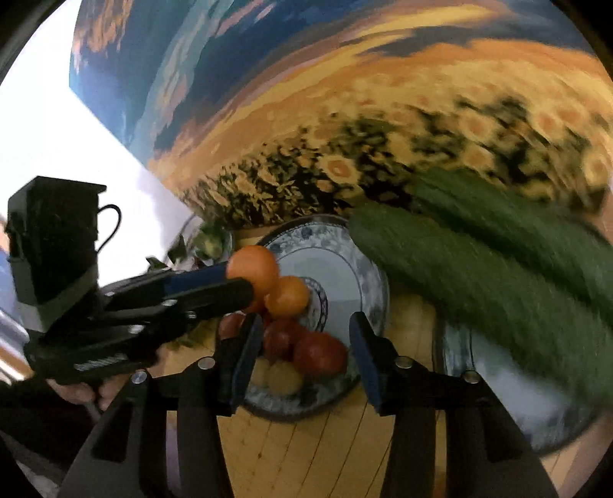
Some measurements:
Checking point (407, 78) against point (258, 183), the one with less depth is point (407, 78).
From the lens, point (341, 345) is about 13.8 centimetres away.
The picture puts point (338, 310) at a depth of 16.6 centimetres.
